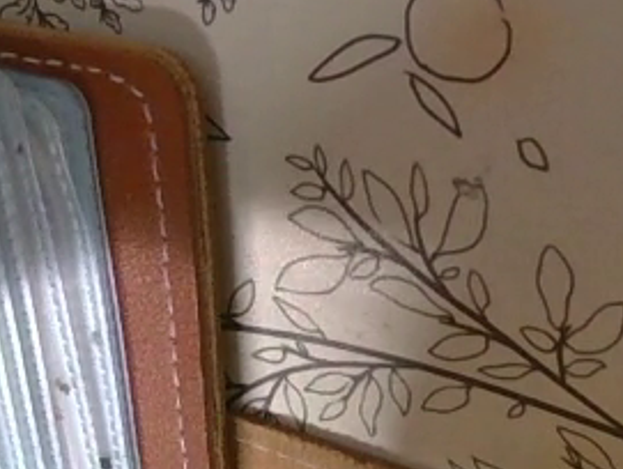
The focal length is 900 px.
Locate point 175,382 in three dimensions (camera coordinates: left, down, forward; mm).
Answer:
(14, 16, 97)

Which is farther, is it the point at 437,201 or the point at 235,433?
the point at 235,433

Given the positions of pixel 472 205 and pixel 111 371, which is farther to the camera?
pixel 111 371

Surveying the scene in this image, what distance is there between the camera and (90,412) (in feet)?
0.328

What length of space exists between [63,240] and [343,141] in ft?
0.099

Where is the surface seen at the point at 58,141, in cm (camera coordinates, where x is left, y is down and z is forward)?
(2.3, -0.9, 8.6)

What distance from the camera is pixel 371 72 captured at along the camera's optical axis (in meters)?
0.077

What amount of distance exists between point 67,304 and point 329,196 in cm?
3.0

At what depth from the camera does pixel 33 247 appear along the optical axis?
91 mm

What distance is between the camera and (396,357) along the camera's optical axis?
0.088m

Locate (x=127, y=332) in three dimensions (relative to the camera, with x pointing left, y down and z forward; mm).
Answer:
(19, 10, 96)

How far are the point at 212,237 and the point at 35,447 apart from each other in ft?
0.106

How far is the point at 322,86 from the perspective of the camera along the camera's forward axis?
0.080 meters

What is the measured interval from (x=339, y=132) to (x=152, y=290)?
27 millimetres

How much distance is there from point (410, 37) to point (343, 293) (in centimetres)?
2.7

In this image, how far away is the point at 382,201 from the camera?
3.21 inches

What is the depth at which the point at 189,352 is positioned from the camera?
9.5cm

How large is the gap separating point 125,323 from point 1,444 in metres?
0.021

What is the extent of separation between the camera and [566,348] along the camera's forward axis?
0.258ft

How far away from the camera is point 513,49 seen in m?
0.070
